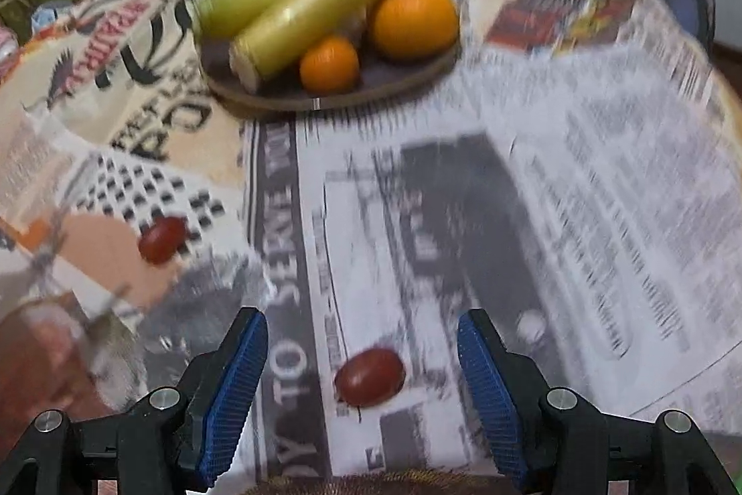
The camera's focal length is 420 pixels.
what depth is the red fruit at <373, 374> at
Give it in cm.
It's roughly 14.9 centimetres from the lens.
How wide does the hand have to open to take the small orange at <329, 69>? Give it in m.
It measures about 0.036 metres.
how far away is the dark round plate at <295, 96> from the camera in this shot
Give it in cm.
Its depth is about 24.6 centimetres.
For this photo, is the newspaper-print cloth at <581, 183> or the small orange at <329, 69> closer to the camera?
Pretty sure it's the newspaper-print cloth.
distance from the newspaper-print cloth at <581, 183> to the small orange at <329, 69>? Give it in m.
That's roughly 0.158 metres.
